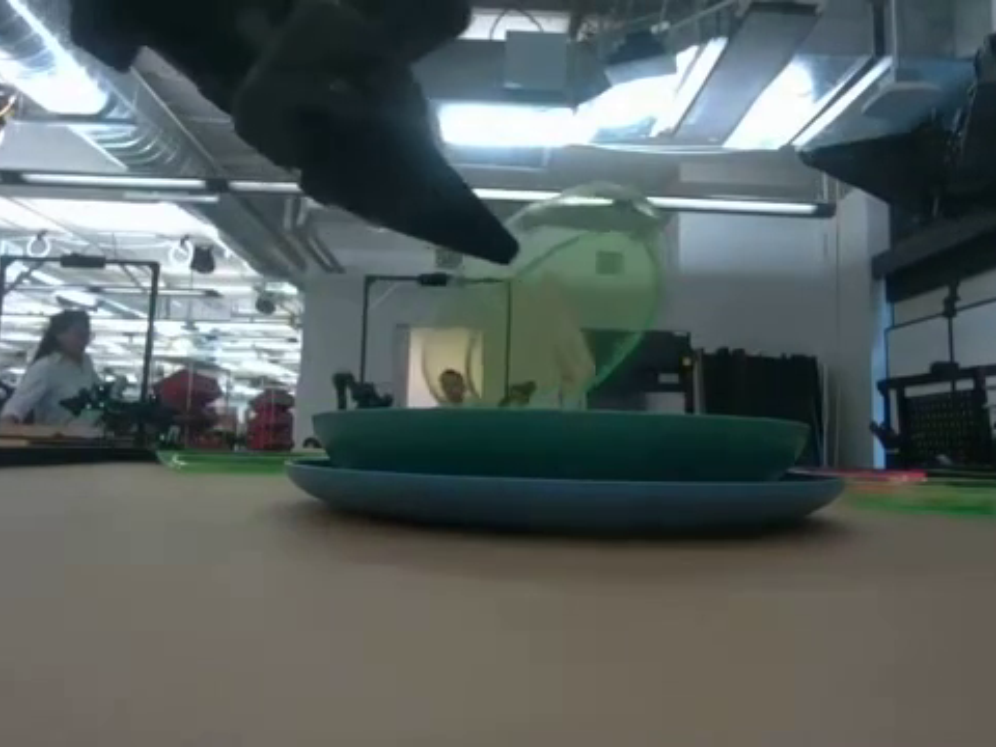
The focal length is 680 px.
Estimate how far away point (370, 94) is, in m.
0.271
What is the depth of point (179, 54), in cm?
29.1
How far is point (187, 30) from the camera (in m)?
0.282
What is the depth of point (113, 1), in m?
0.289
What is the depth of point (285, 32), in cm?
21.4
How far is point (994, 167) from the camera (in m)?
0.356
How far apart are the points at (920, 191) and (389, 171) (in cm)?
33.9
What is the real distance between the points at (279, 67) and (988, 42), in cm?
42.9
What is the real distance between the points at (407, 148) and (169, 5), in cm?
11.3
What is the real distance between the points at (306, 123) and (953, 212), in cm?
47.5
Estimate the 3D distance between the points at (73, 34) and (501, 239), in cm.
20.3
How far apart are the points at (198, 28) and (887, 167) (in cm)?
41.4
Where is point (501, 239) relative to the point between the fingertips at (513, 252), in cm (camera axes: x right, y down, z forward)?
-0.6, -0.4, -0.7
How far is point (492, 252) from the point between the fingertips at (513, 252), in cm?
1.1
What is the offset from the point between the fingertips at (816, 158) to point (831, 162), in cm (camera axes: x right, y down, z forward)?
0.5, 0.6, -1.0
